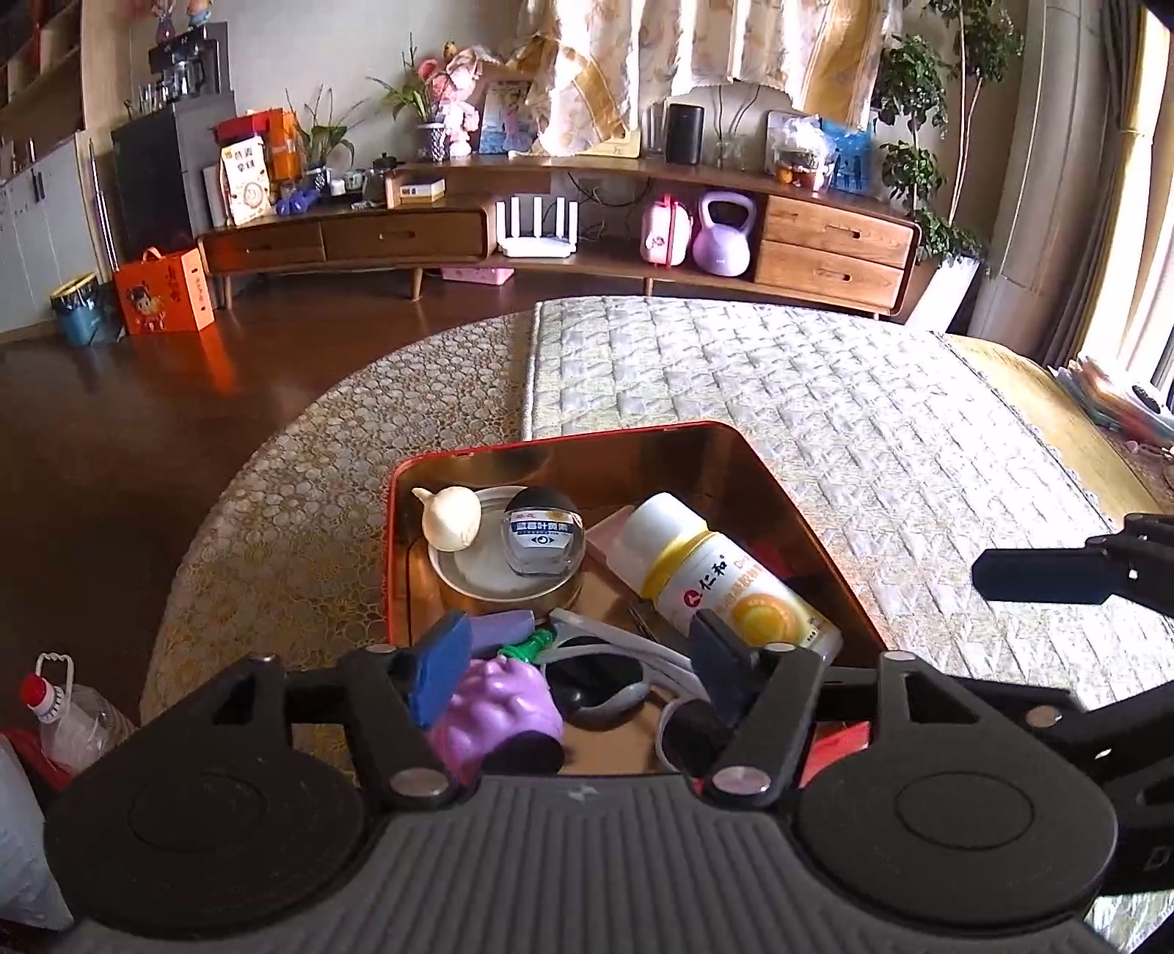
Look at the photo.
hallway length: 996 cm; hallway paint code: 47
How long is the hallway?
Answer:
996 cm
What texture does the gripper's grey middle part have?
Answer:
Parallel raised ridges
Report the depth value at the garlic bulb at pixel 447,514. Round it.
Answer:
About 24 centimetres.
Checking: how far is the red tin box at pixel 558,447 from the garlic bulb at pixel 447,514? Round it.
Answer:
About 7 centimetres.
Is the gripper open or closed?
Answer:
The gripper is open.
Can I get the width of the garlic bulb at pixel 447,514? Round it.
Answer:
About 3 centimetres.
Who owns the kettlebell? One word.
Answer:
Unknown
